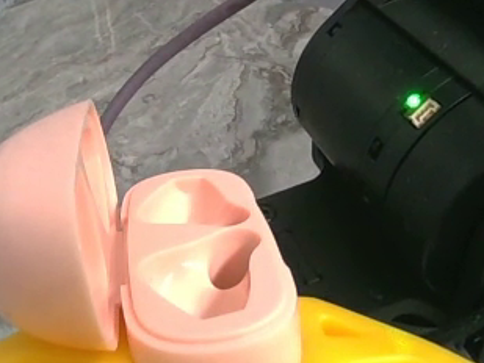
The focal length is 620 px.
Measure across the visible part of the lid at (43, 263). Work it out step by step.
Real span ≈ 2.6 cm
Opposite edges: (30, 126), (51, 341)
Apparent span = √((51 − 30)² + (341 − 126)²) = 216 px
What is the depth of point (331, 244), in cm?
18.0
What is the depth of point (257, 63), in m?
0.645
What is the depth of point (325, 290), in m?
0.168
